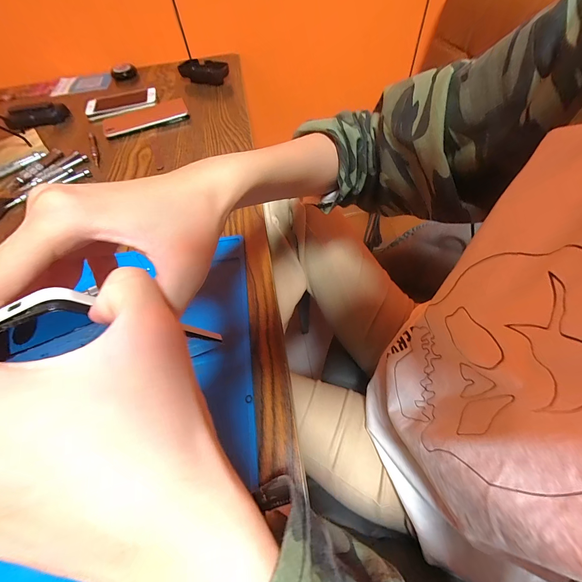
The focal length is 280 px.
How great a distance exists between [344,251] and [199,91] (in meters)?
0.459

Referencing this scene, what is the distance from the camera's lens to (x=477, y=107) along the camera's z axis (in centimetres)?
22.1

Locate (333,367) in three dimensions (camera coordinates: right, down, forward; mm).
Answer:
(93, 168, 615)

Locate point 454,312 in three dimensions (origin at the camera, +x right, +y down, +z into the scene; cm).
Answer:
(16.6, 2.2, 28.7)

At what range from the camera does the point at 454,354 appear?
321 mm

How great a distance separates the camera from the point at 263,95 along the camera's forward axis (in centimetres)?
41.5

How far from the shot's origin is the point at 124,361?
3.71 inches

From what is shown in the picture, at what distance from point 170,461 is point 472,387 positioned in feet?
1.019

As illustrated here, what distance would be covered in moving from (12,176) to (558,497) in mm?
734

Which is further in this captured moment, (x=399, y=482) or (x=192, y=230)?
(x=399, y=482)

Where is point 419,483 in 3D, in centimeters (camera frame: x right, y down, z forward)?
(15.4, 23.2, 33.9)

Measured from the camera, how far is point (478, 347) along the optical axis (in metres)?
0.273

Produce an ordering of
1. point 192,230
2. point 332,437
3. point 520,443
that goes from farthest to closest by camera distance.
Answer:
point 332,437 → point 520,443 → point 192,230

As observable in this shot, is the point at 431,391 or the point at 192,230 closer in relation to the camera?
the point at 192,230

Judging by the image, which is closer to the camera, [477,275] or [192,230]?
[192,230]

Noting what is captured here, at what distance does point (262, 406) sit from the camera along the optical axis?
0.772 feet

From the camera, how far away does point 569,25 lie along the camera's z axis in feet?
0.571

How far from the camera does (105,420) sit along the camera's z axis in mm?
88

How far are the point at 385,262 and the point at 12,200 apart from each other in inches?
27.11

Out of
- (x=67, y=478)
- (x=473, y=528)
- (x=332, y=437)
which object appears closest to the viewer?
(x=67, y=478)

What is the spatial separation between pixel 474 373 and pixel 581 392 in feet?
0.346

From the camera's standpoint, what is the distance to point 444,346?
0.337m

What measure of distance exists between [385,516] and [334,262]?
15.03 inches
